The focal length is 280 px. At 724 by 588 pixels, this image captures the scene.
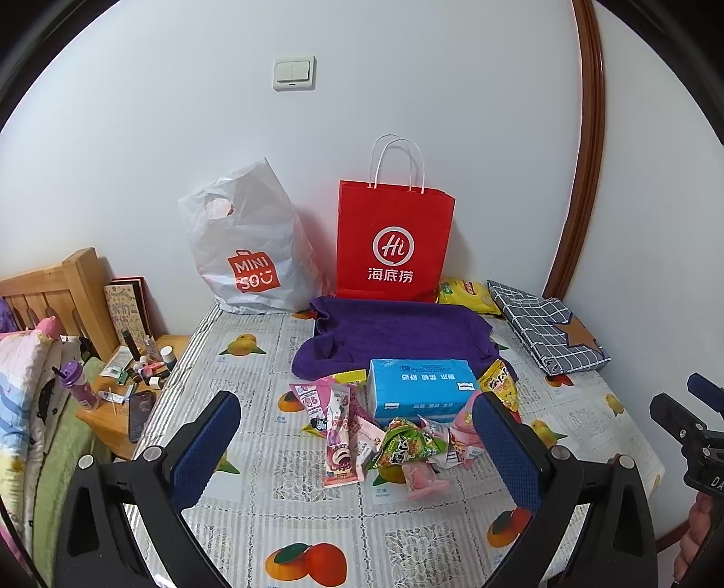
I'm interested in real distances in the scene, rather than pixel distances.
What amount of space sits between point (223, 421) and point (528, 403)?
481 mm

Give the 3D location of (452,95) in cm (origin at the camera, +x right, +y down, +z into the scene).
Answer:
(21.4, -49.0, 45.2)

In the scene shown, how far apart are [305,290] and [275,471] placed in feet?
1.202

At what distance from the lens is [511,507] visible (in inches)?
9.61

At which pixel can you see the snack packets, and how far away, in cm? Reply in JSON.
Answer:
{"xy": [390, 436], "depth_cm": 27.6}

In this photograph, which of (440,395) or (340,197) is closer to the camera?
(440,395)

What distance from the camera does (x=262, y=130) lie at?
18.79 inches

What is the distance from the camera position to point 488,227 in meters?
0.642

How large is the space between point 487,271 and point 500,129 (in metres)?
0.396

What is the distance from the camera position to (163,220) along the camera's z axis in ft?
1.831

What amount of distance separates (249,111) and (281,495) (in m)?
0.684

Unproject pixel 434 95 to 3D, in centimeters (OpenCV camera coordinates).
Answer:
(17.2, -48.2, 45.4)

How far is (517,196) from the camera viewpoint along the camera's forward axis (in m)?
0.594

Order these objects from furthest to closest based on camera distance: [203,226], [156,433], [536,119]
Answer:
1. [536,119]
2. [203,226]
3. [156,433]

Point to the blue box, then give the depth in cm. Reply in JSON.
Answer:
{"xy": [421, 389], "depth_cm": 35.1}

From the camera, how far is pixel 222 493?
0.245 metres

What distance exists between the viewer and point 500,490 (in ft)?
0.874

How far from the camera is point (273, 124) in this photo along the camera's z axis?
47.2 cm

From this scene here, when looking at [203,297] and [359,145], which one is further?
[203,297]
